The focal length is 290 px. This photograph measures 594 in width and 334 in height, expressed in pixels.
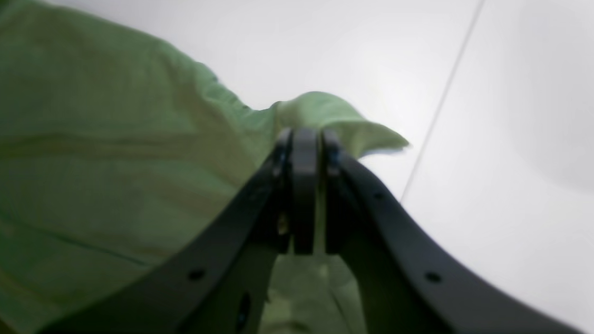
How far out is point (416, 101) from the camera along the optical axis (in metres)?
0.23

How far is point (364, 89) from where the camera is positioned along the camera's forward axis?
9.15 inches

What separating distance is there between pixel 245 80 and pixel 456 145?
0.18 m

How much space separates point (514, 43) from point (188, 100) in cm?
25.3

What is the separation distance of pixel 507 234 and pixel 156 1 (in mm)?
358

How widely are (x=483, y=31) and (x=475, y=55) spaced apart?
0.72 inches

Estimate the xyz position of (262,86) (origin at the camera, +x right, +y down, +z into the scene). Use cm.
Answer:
(-2.9, -6.9, 25.0)

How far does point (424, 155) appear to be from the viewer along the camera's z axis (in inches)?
8.82

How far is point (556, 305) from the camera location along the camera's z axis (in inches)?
8.12

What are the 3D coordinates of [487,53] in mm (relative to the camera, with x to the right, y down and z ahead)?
(146, -86, 214)

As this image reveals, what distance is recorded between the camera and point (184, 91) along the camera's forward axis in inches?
9.18

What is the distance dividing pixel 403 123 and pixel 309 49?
99mm

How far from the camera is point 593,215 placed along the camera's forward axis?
0.20 m

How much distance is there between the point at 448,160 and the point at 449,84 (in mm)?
59

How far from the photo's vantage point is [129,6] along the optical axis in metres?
0.28

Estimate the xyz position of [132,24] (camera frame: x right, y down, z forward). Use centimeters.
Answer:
(-15.1, -13.1, 27.6)

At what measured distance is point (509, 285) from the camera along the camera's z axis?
21.3 centimetres

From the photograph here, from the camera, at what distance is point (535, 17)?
207 mm
